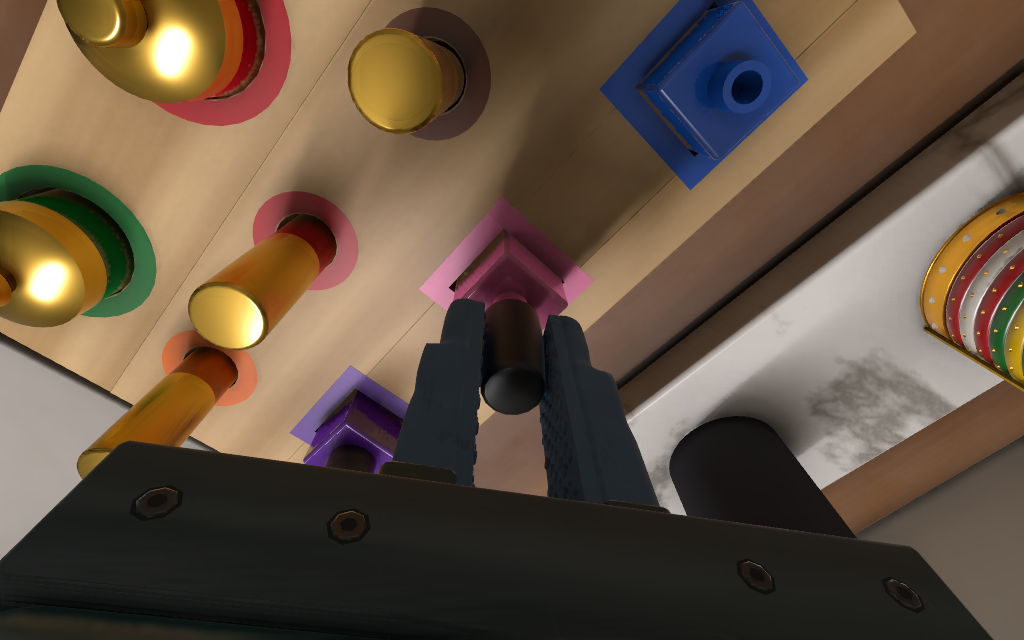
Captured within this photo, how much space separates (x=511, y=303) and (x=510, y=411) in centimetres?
3.7

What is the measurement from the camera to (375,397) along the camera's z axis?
8.30 inches

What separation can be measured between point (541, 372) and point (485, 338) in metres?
0.022

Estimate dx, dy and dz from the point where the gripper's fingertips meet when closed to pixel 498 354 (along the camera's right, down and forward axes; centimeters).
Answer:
(-0.3, 0.4, -2.6)

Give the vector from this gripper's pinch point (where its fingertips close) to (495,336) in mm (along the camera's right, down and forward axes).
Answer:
(-4, 0, -18)

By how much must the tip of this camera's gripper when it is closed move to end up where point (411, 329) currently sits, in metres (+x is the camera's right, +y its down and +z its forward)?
(-0.040, -0.001, 0.044)

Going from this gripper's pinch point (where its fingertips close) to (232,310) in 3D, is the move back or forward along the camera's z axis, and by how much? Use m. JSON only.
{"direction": "back", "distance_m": 0.027}

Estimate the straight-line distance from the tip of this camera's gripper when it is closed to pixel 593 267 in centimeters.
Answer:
5.2

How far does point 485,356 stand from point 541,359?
0.015 m

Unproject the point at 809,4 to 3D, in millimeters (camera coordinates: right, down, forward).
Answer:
(91, -96, 148)

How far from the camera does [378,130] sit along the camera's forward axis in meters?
0.162

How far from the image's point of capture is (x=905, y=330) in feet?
0.671

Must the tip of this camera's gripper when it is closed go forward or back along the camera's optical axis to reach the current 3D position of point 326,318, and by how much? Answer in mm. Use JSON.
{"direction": "forward", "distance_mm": 41}

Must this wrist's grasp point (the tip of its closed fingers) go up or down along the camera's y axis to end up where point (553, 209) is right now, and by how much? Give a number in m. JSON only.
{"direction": "up", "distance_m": 0.045}

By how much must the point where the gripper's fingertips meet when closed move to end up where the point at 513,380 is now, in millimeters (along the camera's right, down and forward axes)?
(1, 11, -28)

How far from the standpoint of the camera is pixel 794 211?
0.205 meters

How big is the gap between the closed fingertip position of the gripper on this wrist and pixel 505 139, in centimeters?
6.7

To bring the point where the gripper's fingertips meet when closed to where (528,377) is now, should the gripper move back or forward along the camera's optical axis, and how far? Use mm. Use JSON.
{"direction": "back", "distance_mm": 29}

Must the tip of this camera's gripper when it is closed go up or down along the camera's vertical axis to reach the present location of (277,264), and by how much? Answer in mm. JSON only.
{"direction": "up", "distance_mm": 21}

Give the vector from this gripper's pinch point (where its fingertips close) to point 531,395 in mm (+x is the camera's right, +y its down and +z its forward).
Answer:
(5, 15, -26)
